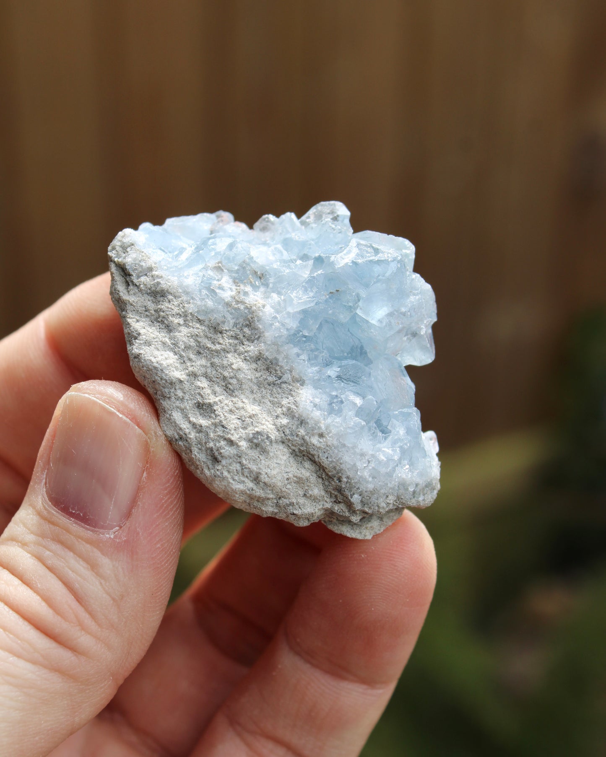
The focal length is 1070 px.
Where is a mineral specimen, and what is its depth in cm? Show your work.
Location: (284, 361)
Edge pixels: (150, 225), (420, 506)
Size in the image = √((420 - 150)² + (506 - 225)²) = 390 px
True size ≈ 4.3 cm
Depth = focal length · true size / size in the image = 1070 · 4.3 / 390 = 11.8 cm
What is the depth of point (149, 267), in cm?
11.8
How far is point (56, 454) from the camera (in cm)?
11.4
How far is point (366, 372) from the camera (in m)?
0.119
